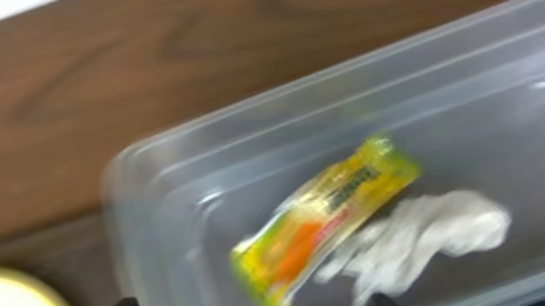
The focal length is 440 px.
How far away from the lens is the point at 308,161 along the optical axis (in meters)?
0.314

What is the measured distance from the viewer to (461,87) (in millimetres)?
316

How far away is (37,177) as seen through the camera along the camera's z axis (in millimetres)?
338

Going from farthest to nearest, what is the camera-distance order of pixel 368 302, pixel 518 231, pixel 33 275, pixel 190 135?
pixel 33 275 → pixel 518 231 → pixel 368 302 → pixel 190 135

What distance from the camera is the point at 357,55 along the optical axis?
34.9 cm

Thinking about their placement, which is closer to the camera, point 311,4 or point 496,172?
point 496,172

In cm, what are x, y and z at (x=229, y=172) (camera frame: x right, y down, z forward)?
(-3.0, 1.4, 30.9)

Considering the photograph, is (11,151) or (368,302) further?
(11,151)

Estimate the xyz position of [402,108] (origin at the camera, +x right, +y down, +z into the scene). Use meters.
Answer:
(0.089, -0.031, 0.313)

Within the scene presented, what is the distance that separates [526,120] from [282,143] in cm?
16.9

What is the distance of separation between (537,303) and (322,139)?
16.8cm

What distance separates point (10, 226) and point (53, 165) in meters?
0.057

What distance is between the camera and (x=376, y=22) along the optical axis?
0.358 m

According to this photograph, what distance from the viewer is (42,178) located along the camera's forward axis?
33.7cm

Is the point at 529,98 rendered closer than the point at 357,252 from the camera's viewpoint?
No

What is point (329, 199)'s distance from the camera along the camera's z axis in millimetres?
283

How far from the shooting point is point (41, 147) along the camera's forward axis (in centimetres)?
34.7

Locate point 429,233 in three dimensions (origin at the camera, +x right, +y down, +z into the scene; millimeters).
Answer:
(92, 48, 265)

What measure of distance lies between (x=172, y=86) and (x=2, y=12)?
187mm

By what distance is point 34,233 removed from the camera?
319 millimetres

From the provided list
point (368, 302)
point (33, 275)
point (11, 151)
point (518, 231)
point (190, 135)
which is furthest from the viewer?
point (11, 151)

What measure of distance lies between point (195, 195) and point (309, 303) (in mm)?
108

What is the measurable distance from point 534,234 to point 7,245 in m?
0.366
